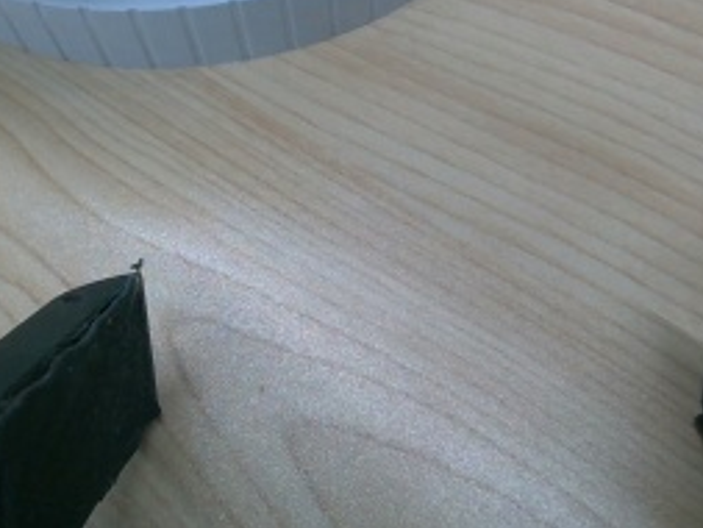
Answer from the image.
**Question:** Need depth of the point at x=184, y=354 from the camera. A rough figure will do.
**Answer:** ~4 inches

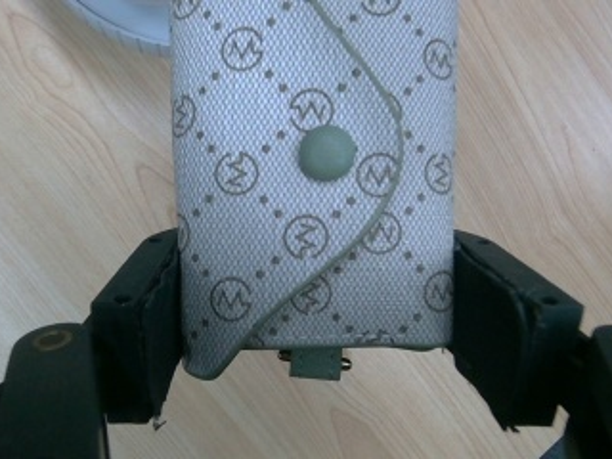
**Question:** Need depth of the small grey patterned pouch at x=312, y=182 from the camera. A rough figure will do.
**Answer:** ~3 inches

